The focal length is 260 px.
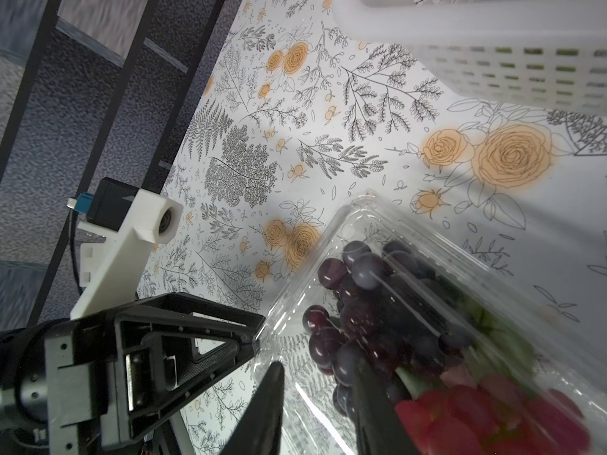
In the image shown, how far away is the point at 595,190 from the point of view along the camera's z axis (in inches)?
5.10

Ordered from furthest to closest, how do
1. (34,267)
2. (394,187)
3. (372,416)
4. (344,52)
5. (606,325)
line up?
(34,267) → (344,52) → (394,187) → (606,325) → (372,416)

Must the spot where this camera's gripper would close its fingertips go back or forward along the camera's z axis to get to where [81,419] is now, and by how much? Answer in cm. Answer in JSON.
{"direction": "forward", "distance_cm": 3.2}

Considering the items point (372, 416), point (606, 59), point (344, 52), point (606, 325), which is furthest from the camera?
point (344, 52)

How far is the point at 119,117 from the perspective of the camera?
1.476 ft

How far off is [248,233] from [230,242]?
33mm

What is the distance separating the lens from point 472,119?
0.574 ft

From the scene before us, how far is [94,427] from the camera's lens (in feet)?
0.435

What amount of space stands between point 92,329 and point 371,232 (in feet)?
0.607

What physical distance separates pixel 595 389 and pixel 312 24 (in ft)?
1.242

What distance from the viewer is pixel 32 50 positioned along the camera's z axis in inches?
14.32

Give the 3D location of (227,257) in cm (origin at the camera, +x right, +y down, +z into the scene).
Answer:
(-9.3, 3.4, 31.7)

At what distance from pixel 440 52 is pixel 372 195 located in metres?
0.103

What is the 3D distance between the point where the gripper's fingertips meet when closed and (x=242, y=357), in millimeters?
84

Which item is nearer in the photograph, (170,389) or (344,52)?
(170,389)

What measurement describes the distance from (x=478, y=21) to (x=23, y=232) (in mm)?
625

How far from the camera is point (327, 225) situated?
0.764ft

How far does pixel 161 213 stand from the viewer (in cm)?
17.4

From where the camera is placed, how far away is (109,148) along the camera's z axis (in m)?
0.459

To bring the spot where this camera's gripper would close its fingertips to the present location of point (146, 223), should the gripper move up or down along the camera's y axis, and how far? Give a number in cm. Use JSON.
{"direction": "up", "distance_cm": 5.4}

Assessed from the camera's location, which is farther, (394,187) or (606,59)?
(394,187)

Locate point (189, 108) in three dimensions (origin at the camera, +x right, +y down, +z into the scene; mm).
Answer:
(-222, -218, 513)

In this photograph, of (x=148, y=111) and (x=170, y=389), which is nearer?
(x=170, y=389)

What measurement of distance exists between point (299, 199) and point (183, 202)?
0.247m

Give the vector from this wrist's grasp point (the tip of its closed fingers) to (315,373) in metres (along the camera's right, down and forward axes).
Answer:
(0.005, 0.061, 0.114)

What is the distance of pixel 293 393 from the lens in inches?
8.57

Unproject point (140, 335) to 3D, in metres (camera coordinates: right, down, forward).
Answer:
(-0.092, 0.057, 0.148)
